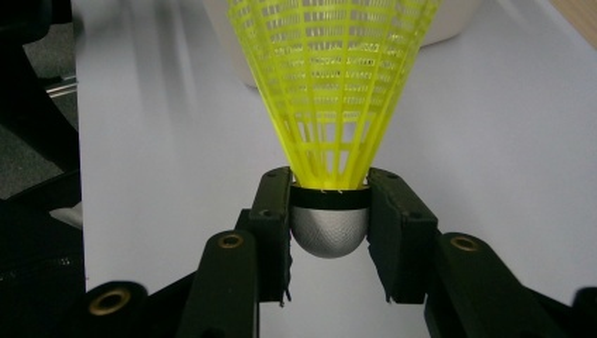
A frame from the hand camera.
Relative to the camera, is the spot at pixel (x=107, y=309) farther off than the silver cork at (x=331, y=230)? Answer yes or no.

No.

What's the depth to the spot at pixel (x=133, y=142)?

0.287 m.

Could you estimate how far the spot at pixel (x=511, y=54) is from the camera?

0.305 m.

